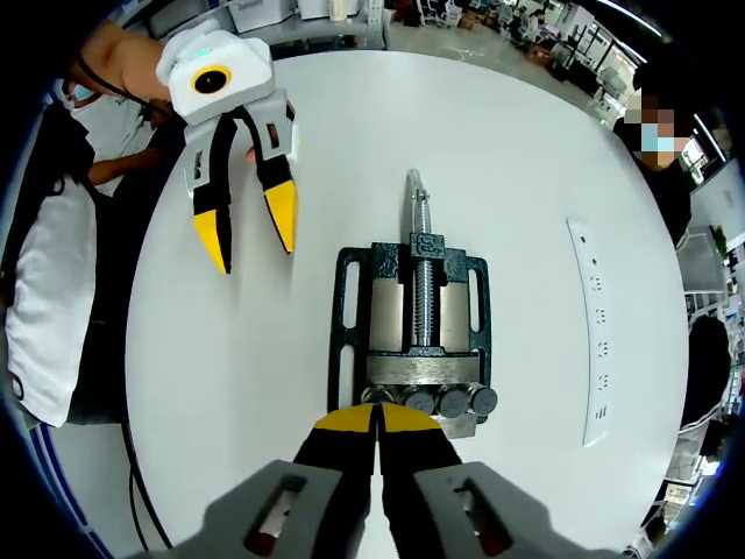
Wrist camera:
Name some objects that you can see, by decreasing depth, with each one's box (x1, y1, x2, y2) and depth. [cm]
metal cylinder: [407, 169, 434, 347], 17.8 cm
metal cylinder: [361, 385, 395, 404], 14.4 cm
metal cylinder: [469, 384, 498, 416], 13.4 cm
metal cylinder: [437, 385, 469, 418], 13.3 cm
metal cylinder: [397, 385, 434, 415], 13.2 cm

